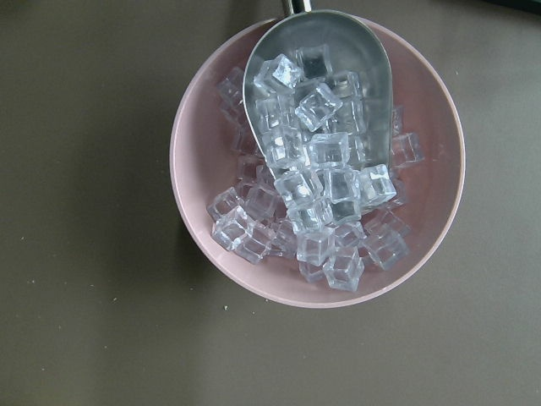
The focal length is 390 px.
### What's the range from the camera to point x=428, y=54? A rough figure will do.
~36 cm

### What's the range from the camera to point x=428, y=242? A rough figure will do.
~27 cm

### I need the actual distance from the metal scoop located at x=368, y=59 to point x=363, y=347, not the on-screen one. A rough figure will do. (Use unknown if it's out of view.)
~25 cm

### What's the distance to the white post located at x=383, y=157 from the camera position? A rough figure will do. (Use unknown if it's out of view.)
unknown

